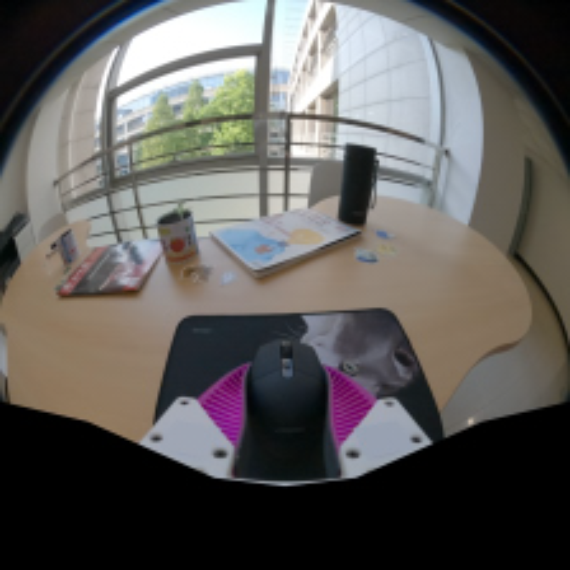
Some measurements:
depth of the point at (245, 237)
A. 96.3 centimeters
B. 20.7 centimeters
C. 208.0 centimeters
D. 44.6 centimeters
D
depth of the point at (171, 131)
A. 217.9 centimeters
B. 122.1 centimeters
B
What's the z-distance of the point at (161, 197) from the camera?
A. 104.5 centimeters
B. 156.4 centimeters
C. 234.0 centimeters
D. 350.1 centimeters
B
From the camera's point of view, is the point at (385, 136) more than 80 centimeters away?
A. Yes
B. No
A
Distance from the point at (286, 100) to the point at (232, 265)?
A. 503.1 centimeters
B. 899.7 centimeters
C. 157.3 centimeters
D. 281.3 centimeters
C
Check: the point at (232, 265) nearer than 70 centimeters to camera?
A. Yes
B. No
A
